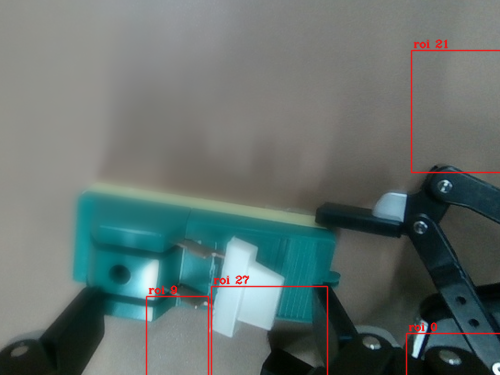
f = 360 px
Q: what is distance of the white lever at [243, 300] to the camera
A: 14 centimeters
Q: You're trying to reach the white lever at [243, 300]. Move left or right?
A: Right
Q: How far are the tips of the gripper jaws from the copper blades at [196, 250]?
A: 3 centimeters
